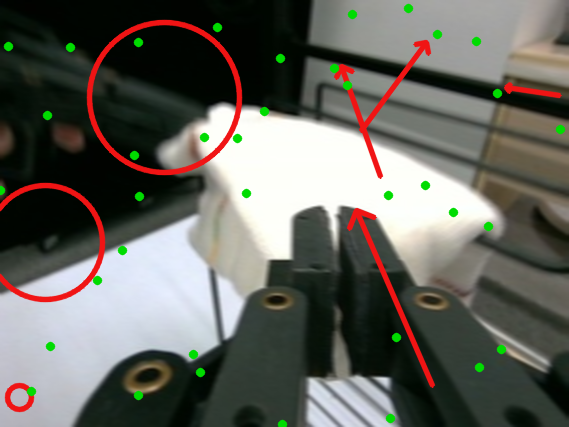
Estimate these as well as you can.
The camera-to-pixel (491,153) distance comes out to 1.3 metres.
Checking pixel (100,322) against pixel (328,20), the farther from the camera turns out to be pixel (328,20).
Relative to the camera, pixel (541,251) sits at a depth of 1.5 metres.
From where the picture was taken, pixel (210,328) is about 0.4 metres away.
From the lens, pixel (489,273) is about 1.4 metres away.
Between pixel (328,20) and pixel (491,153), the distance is 0.8 metres.
